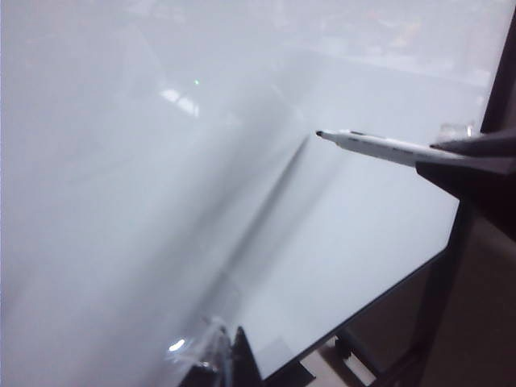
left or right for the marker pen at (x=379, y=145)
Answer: Right.
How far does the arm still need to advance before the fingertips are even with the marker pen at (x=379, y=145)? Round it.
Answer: ~17 centimetres.
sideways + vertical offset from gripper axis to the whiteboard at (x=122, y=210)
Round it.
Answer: Left by 8 centimetres, down by 4 centimetres.
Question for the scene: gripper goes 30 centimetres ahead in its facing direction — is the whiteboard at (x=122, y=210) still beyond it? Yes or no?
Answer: No.
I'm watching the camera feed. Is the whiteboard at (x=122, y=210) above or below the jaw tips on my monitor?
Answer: Above.
